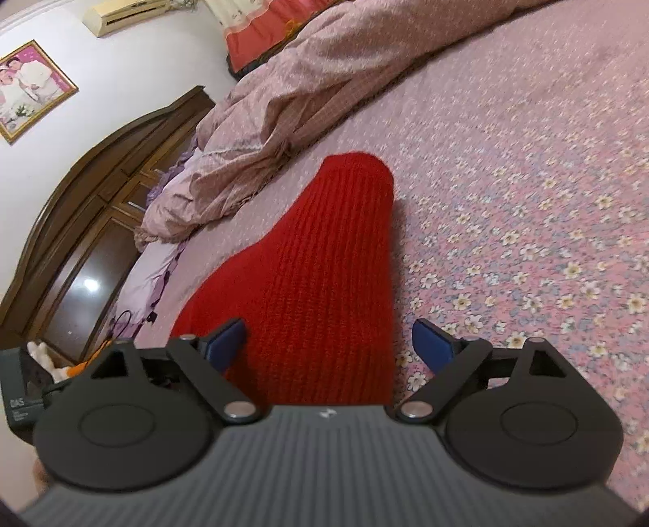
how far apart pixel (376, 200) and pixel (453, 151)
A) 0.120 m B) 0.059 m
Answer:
A
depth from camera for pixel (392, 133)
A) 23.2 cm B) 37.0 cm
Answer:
B
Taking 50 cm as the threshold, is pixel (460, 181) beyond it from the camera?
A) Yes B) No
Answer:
B
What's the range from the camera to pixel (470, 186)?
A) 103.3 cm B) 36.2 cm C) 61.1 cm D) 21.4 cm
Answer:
D
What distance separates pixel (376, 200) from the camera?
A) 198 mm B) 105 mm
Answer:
A
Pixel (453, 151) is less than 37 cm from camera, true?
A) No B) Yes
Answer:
B
